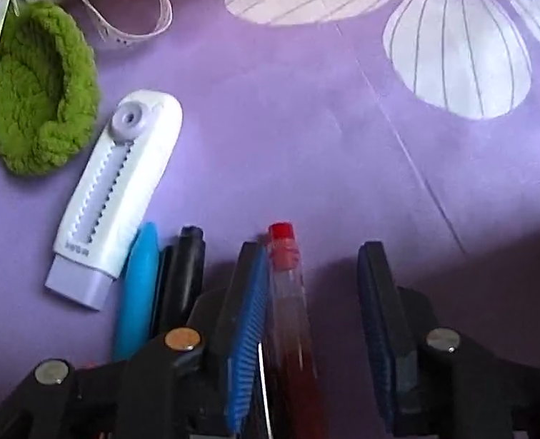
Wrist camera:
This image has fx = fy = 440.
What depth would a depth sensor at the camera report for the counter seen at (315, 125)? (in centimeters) 15.1
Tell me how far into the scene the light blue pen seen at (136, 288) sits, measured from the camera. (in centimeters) 12.8
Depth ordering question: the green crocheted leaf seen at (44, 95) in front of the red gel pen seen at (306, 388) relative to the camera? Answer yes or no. No
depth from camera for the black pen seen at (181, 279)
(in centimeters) 12.7
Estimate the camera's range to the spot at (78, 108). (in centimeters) 13.4
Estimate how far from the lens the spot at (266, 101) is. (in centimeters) 15.8
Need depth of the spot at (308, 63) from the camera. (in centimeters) 16.1
